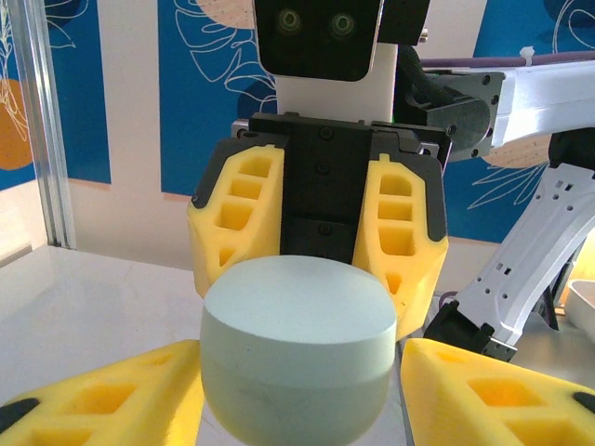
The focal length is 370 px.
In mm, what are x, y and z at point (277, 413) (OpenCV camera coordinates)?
(-4, 36, 68)

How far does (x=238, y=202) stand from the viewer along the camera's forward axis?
119mm

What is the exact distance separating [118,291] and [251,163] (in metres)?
0.598

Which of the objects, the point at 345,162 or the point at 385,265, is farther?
the point at 345,162

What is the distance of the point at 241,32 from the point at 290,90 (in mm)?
552

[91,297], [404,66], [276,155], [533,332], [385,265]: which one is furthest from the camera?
[533,332]

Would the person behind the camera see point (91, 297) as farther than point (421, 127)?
Yes

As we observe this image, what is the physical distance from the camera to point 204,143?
70.7 cm

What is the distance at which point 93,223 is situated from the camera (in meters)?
0.802

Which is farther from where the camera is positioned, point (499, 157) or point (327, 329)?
point (499, 157)

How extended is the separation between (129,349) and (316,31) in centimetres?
51.6

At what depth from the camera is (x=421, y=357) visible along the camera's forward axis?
84mm

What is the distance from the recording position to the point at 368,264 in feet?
0.344

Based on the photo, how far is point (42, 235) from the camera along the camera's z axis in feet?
2.554

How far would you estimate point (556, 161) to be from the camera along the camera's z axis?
38.6 centimetres

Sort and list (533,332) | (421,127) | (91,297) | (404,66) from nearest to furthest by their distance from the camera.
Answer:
(421,127) → (404,66) → (91,297) → (533,332)

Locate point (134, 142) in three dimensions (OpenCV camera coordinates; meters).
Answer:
(-0.326, -0.159, 0.724)

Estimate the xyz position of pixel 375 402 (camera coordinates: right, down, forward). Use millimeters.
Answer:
(16, 37, 75)

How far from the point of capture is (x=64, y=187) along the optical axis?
0.769 m

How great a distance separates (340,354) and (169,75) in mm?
714

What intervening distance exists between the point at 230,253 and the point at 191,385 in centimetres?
3.7

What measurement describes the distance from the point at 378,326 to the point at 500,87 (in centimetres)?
24.2

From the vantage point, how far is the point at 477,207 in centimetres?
68.1
